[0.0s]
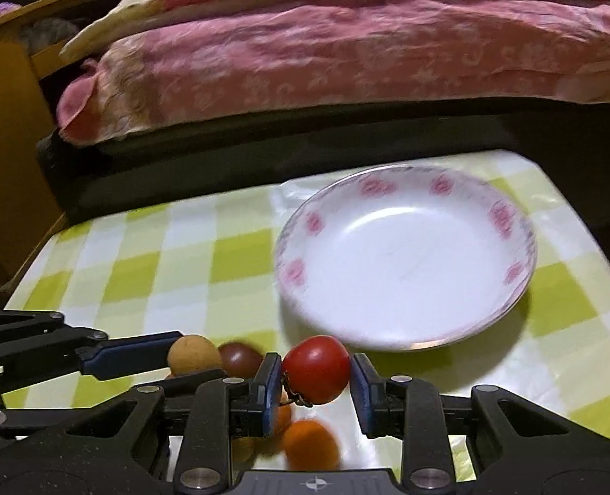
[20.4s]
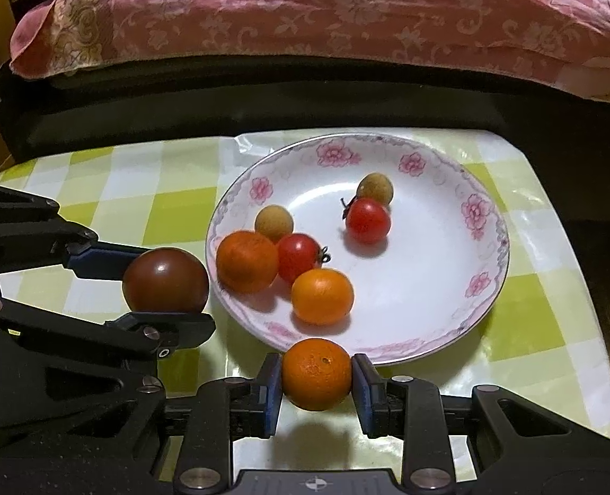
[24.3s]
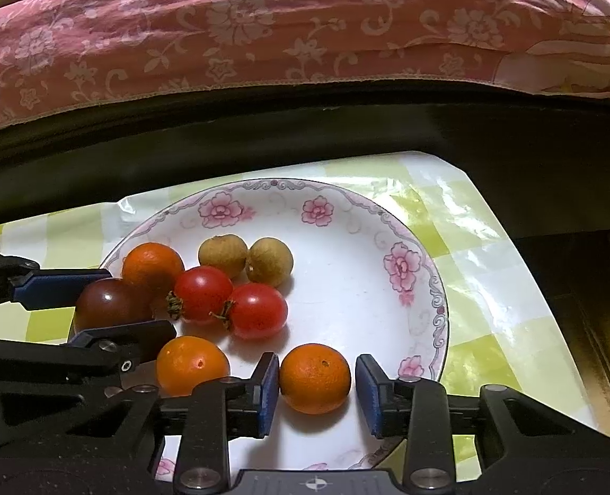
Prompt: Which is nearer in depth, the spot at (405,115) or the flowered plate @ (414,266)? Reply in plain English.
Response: The closer one is the flowered plate @ (414,266).

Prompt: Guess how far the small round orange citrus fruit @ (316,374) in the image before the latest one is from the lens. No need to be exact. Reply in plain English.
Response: 13 centimeters or so.

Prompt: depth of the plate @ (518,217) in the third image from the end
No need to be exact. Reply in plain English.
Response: 25 centimeters, roughly.

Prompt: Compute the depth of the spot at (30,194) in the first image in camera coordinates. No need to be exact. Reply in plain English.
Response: That's 71 centimeters.

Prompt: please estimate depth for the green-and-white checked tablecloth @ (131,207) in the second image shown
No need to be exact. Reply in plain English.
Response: About 30 centimeters from the camera.

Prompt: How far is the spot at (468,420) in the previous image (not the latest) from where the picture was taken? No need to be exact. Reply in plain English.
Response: Its depth is about 8 centimeters.

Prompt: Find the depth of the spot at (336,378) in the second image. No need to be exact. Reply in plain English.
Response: Maybe 13 centimeters.

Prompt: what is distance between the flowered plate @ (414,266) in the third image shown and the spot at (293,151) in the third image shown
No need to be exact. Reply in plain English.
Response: 14 centimeters

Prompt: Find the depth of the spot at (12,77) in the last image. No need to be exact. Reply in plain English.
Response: Approximately 23 centimeters.

